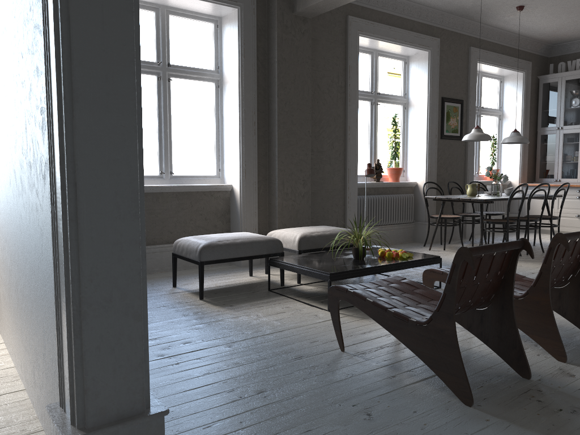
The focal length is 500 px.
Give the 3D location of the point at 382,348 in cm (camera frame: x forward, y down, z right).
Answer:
(298, 78, 42)

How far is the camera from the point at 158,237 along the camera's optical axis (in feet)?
17.0

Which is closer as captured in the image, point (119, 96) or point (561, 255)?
point (119, 96)

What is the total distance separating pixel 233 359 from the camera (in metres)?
2.80

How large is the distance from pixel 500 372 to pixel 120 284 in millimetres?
2031

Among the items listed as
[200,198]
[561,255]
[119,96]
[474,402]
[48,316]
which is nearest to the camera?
[119,96]

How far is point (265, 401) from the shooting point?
2.28m

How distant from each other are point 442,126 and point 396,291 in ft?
16.6

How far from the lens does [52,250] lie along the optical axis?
153cm

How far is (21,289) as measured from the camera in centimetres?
233

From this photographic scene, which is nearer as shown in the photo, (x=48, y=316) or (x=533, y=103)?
(x=48, y=316)

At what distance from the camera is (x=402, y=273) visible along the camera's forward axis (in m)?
5.20

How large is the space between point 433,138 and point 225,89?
10.6ft

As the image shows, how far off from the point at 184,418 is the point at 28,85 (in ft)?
4.81

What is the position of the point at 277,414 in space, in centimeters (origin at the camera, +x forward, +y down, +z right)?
(216, 85, -15)

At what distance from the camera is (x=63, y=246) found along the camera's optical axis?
1.41 metres

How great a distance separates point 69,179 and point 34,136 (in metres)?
0.62

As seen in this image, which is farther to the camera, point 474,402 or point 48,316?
point 474,402

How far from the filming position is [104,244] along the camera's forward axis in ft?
4.67

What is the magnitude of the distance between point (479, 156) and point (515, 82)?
4.80 feet

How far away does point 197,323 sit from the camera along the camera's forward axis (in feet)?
11.4

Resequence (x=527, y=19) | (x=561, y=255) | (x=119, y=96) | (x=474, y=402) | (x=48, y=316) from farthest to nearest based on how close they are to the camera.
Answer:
1. (x=527, y=19)
2. (x=561, y=255)
3. (x=474, y=402)
4. (x=48, y=316)
5. (x=119, y=96)

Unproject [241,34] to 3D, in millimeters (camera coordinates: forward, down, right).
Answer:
(5336, -1943, -746)
